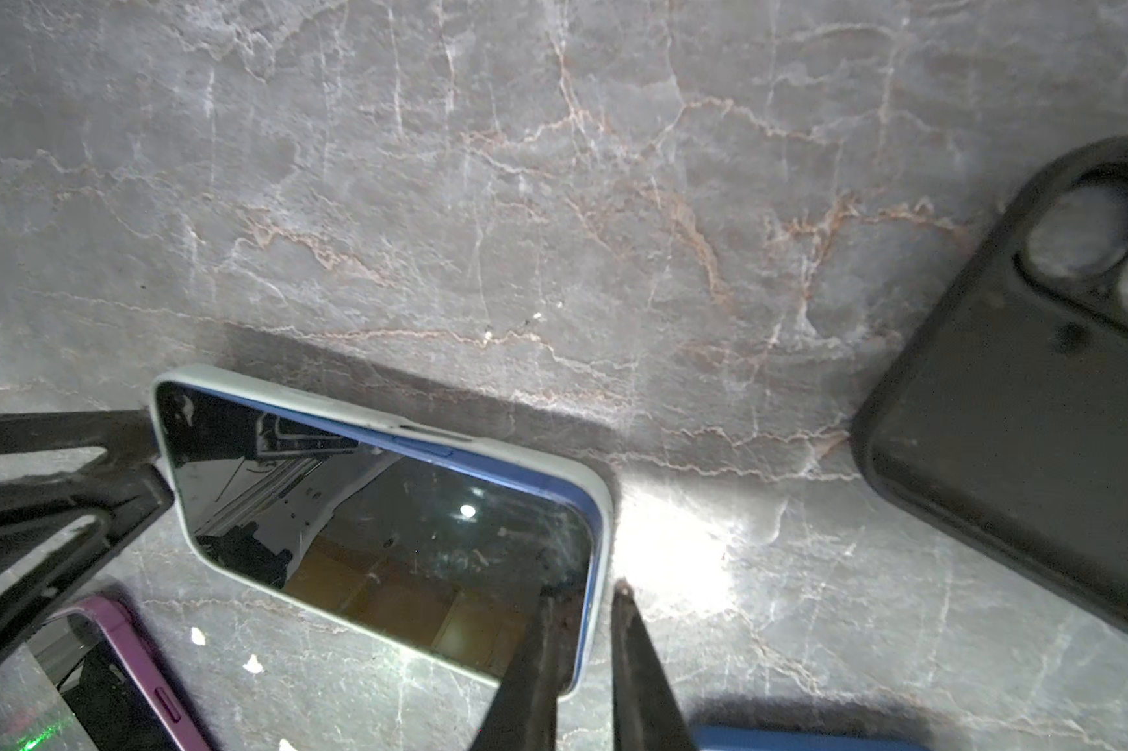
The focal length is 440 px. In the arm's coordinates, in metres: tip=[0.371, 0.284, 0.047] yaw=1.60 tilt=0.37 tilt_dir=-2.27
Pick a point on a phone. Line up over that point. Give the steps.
Phone: at (416, 531)
Where the gripper would land: (602, 557)
Offset right in the image ~ -0.059 m
Offset up in the image ~ -0.005 m (as if seen from straight overhead; perspective puts the point's pixel above the landing spot)
Image right, in the arm's axes = (cos(yaw), sin(yaw)) = (cos(1.60), sin(1.60)) = (-0.029, 1.000)
Image up, in the arm's axes = (-sin(yaw), cos(yaw)) = (-1.000, -0.029)
Move = offset right * image right + offset up * image up = -0.059 * (-0.029, 1.000) + (-0.005) * (-1.000, -0.029) = (0.007, -0.059) m
New position = tip + move = (0.371, 0.284) + (0.007, -0.059) = (0.378, 0.225) m
Length of the move = sqrt(0.007**2 + (-0.059)**2) = 0.059 m
Already lined up (within 0.02 m)? 0.059 >= 0.02, so no
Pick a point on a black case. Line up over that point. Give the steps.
Black case: at (1023, 423)
Where the gripper would land: (602, 557)
Offset right in the image ~ 0.088 m
Offset up in the image ~ 0.039 m
Image right, in the arm's axes = (cos(yaw), sin(yaw)) = (cos(1.60), sin(1.60)) = (-0.029, 1.000)
Image up, in the arm's axes = (-sin(yaw), cos(yaw)) = (-1.000, -0.029)
Move = offset right * image right + offset up * image up = 0.088 * (-0.029, 1.000) + 0.039 * (-1.000, -0.029) = (-0.042, 0.087) m
New position = tip + move = (0.371, 0.284) + (-0.042, 0.087) = (0.329, 0.371) m
Length of the move = sqrt((-0.042)**2 + 0.087**2) = 0.097 m
Already lined up (within 0.02 m)? 0.097 >= 0.02, so no
